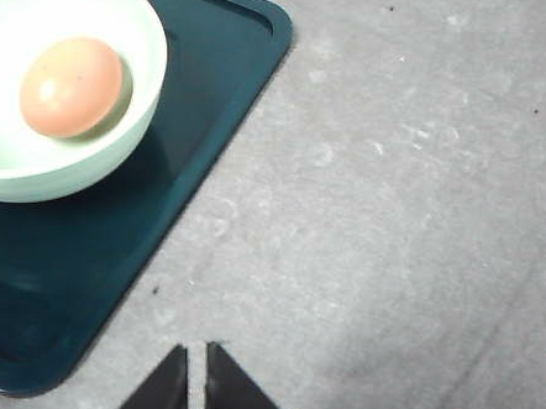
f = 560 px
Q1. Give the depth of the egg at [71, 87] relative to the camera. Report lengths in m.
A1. approximately 0.264 m

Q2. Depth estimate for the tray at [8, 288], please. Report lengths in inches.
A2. approximately 10.1 in

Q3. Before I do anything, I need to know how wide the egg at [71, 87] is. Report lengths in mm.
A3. approximately 50 mm

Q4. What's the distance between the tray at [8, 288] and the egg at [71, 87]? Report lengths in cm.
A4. approximately 9.8 cm

